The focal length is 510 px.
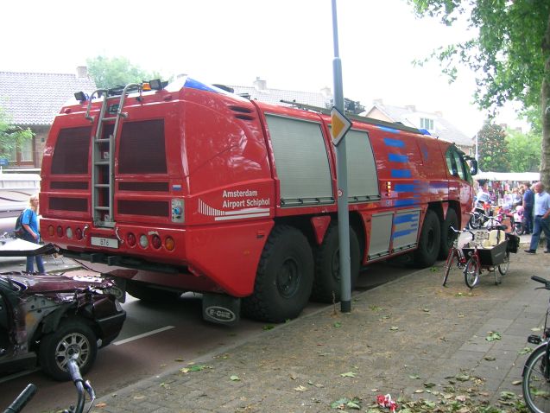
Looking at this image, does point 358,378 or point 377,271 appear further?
point 377,271

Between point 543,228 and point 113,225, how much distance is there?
10.9 metres

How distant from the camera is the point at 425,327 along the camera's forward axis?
6248 millimetres

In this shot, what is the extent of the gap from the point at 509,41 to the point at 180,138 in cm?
1471

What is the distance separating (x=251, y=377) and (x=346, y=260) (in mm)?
2761

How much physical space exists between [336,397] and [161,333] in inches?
116

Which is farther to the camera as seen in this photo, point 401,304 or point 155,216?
point 401,304

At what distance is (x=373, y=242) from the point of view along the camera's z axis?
8.63 metres

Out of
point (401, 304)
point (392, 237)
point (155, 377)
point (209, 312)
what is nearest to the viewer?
point (155, 377)

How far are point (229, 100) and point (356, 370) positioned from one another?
3.26 meters

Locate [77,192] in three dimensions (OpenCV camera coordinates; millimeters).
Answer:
(-2488, -179, 6373)

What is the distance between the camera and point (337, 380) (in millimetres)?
4585

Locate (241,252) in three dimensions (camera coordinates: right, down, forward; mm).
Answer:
(-385, 528, 5786)

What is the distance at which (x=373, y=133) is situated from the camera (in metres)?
8.88

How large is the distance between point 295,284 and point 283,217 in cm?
94

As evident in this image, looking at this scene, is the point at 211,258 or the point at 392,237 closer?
the point at 211,258

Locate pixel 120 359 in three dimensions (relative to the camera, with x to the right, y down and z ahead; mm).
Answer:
(-1668, 1654, 5466)

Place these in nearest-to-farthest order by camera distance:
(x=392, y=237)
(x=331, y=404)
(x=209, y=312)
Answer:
(x=331, y=404)
(x=209, y=312)
(x=392, y=237)

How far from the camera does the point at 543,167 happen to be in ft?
45.8

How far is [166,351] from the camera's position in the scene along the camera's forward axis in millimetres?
5712

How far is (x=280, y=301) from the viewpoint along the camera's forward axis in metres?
6.45

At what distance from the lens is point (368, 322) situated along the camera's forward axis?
657cm

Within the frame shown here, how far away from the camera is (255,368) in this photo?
5.00 metres
